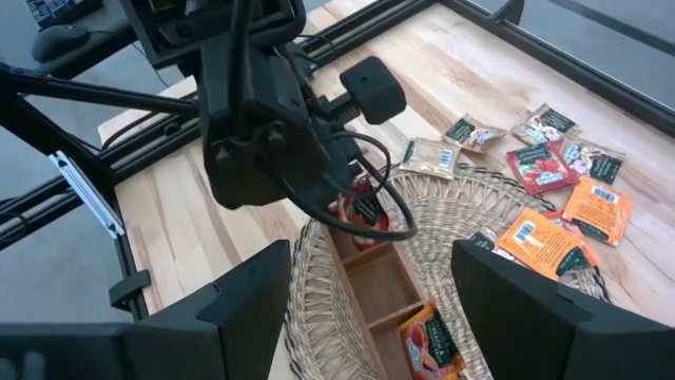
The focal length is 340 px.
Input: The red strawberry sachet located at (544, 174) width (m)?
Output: around 0.067 metres
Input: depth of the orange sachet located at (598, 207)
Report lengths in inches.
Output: around 16.6 inches
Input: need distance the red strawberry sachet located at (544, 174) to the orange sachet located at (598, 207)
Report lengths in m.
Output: around 0.072 metres
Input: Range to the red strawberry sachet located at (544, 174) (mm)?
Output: around 457 millimetres
